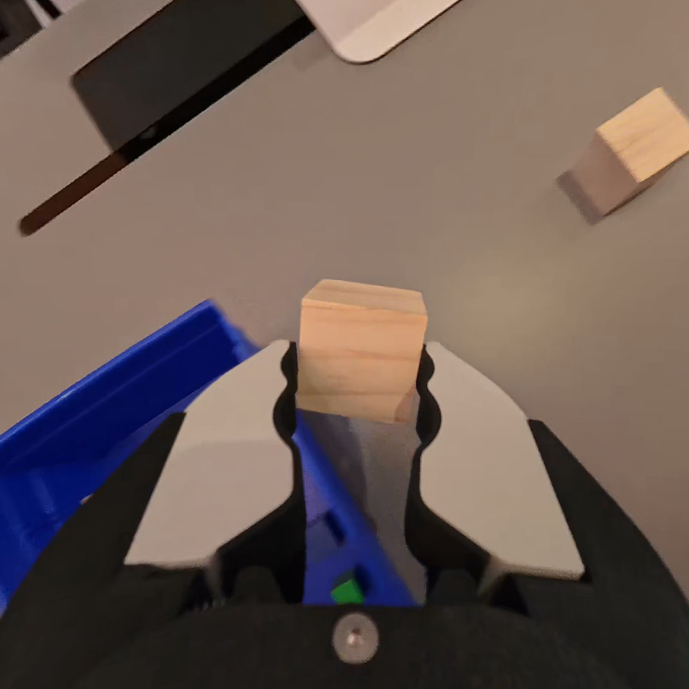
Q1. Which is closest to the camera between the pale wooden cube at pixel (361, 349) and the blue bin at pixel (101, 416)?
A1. the pale wooden cube

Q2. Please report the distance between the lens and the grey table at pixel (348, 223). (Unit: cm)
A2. 35.0 cm

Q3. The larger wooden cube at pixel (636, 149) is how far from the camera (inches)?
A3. 10.8 in

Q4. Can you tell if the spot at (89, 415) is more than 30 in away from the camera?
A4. no

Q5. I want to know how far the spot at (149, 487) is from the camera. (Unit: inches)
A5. 2.9 in

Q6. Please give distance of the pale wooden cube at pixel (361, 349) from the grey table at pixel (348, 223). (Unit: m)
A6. 0.253 m

